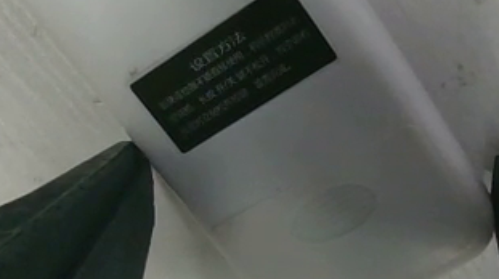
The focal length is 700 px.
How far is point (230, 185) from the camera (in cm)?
13.7
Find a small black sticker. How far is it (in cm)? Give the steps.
Pixel: (263, 50)
Edge pixels: (208, 33), (257, 107)
Apparent span = √((257 − 208)² + (107 − 33)²) = 89 px
True span ≈ 1.6 cm
Distance from the camera = focal length × true span / apparent span = 700 × 1.6 / 89 = 12.6 cm
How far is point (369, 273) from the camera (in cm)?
14.2
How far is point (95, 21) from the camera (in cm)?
12.8
